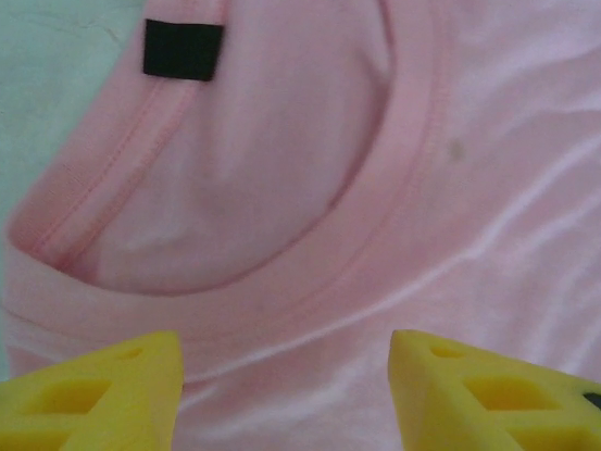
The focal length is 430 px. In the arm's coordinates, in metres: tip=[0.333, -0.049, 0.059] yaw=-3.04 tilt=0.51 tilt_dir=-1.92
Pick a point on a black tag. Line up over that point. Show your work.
Black tag: at (183, 49)
Where the gripper would land: (255, 306)
Error right in the image ~ -0.020 m
Error up in the image ~ 0.076 m
Image right, in the arm's axes = (cos(yaw), sin(yaw)) = (cos(-3.04), sin(-3.04)) = (-0.995, -0.101)
Image up, in the arm's axes = (-sin(yaw), cos(yaw)) = (0.101, -0.995)
Move = error right * image right + error up * image up = -0.020 * (-0.995, -0.101) + 0.076 * (0.101, -0.995) = (0.028, -0.074) m
Target = tip + move = (0.333, -0.049) + (0.028, -0.074) = (0.361, -0.123) m
Distance to move = sqrt(0.028**2 + (-0.074)**2) = 0.079 m
Lined up already (within 0.02 m)? 0.079 >= 0.02, so no
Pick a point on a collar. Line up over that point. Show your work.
Collar: at (418, 147)
Where the gripper would land: (255, 306)
Error right in the image ~ 0.054 m
Error up in the image ~ 0.050 m
Image right, in the arm's axes = (cos(yaw), sin(yaw)) = (cos(-3.04), sin(-3.04)) = (-0.995, -0.101)
Image up, in the arm's axes = (-sin(yaw), cos(yaw)) = (0.101, -0.995)
Move = error right * image right + error up * image up = 0.054 * (-0.995, -0.101) + 0.050 * (0.101, -0.995) = (-0.049, -0.055) m
Target = tip + move = (0.333, -0.049) + (-0.049, -0.055) = (0.284, -0.104) m
Distance to move = sqrt((-0.049)**2 + (-0.055)**2) = 0.074 m
Lined up already (within 0.02 m)? 0.074 >= 0.02, so no
